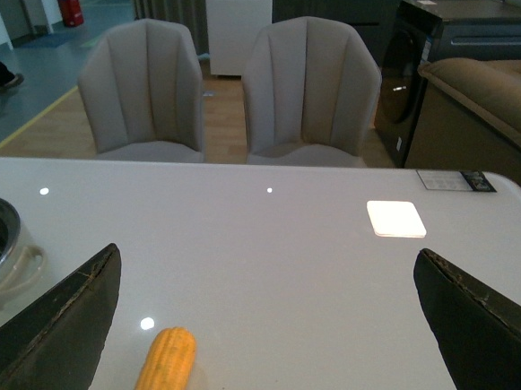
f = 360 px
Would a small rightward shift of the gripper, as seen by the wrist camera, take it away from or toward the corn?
Away from.
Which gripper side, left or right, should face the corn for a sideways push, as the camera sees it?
Left.
